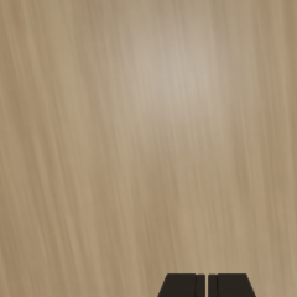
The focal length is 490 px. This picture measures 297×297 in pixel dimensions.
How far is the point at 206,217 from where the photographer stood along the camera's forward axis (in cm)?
18.3

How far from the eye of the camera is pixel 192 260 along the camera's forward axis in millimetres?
188

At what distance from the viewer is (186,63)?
0.556 feet

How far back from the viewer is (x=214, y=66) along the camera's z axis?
16.8cm

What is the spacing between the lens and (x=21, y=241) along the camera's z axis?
196 mm

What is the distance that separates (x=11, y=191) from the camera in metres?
0.191

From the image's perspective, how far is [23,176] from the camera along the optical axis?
0.189 metres
